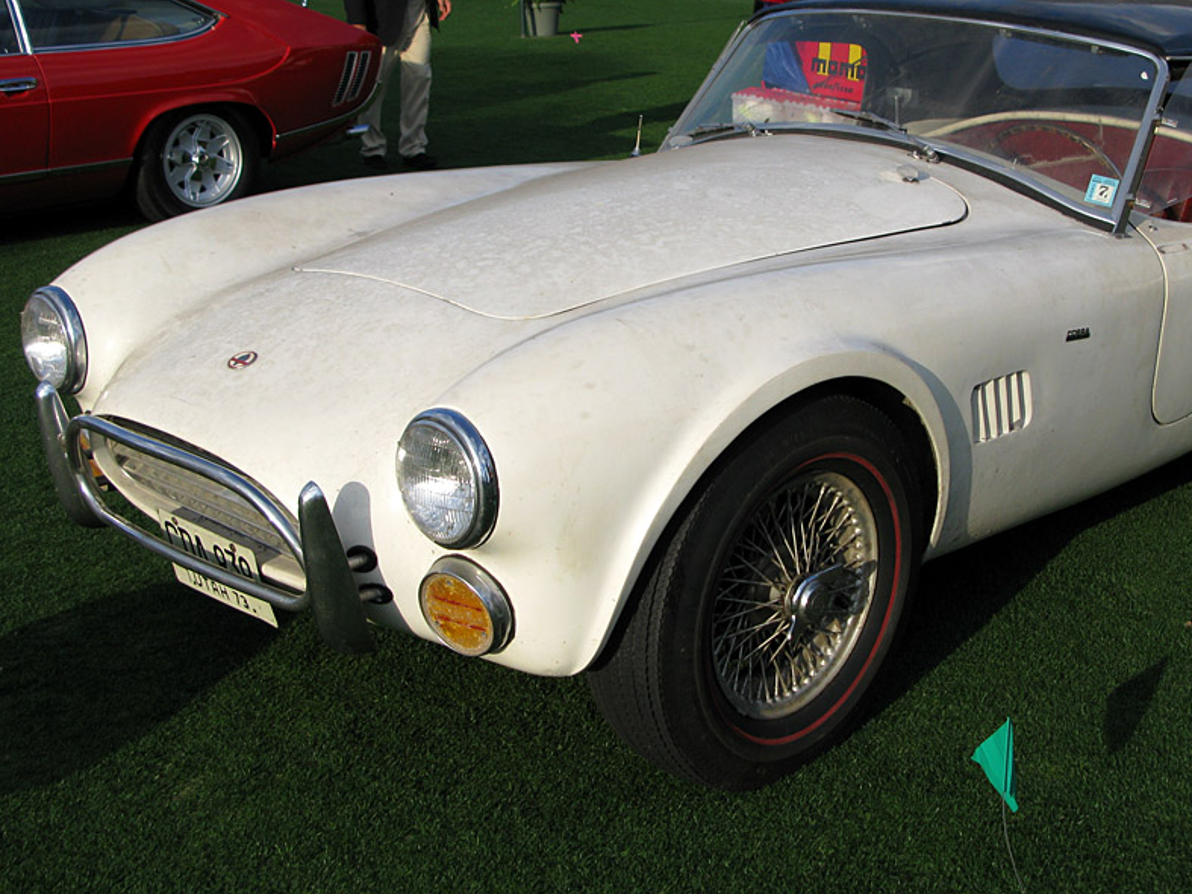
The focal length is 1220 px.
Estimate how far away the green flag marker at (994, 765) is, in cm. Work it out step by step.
Edges: (1007, 718), (1014, 813)
Real size across the line of sight ~ 16.6 cm
Size in the image = sqrt((1014 - 1007)**2 + (813 - 718)**2) = 95 px
Depth = focal length * real size / size in the image = 1220 * 16.6 / 95 = 213.2 cm
